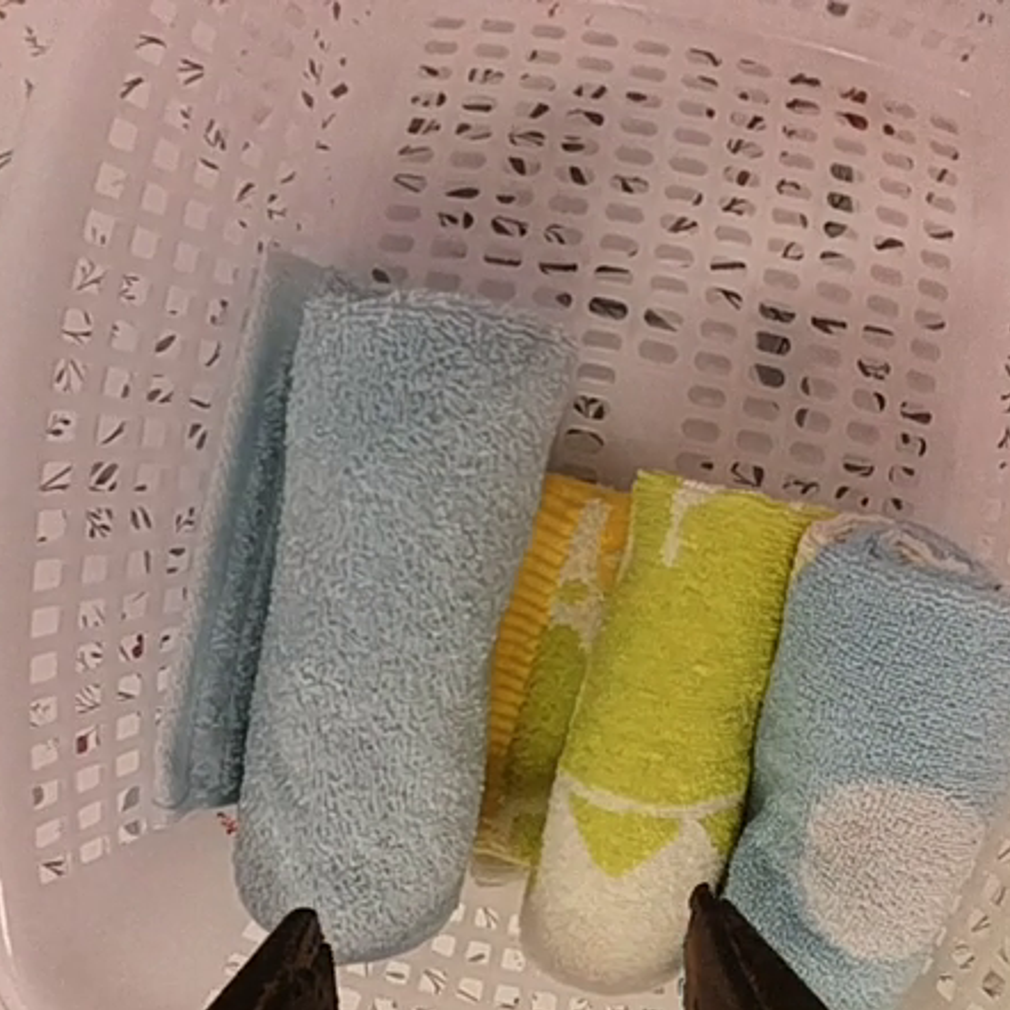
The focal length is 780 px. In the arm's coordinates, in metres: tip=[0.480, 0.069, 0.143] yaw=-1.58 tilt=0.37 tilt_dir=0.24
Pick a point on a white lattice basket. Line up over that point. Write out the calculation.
White lattice basket: pixel (869, 252)
Going straight down, the gripper lands at: (545, 703)
Gap right in the picture ≈ 0.097 m
Gap up in the picture ≈ 0.125 m
Picture right, in the arm's axes = (cos(yaw), sin(yaw)) = (cos(-1.58), sin(-1.58)) = (-0.009, -1.000)
Picture up, in the arm's axes = (-sin(yaw), cos(yaw)) = (1.000, -0.009)
Move = gap right × picture right + gap up × picture up = 0.097 × (-0.009, -1.000) + 0.125 × (1.000, -0.009) = (0.124, -0.098) m
New position = tip + move = (0.480, 0.069) + (0.124, -0.098) = (0.604, -0.029) m
Distance to move = √(0.124² + (-0.098)²) = 0.158 m
Lined up already (within 0.02 m)? 0.158 ≥ 0.02, so no
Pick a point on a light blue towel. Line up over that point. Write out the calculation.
Light blue towel: pixel (199, 766)
Going straight down, the gripper lands at: (545, 703)
Gap right in the picture ≈ -0.084 m
Gap up in the picture ≈ -0.008 m
Picture right, in the arm's axes = (cos(yaw), sin(yaw)) = (cos(-1.58), sin(-1.58)) = (-0.009, -1.000)
Picture up, in the arm's axes = (-sin(yaw), cos(yaw)) = (1.000, -0.009)
Move = gap right × picture right + gap up × picture up = -0.084 × (-0.009, -1.000) + (-0.008) × (1.000, -0.009) = (-0.007, 0.084) m
New position = tip + move = (0.480, 0.069) + (-0.007, 0.084) = (0.473, 0.153) m
Distance to move = √((-0.007)² + 0.084²) = 0.084 m
Lined up already (within 0.02 m)? 0.084 ≥ 0.02, so no
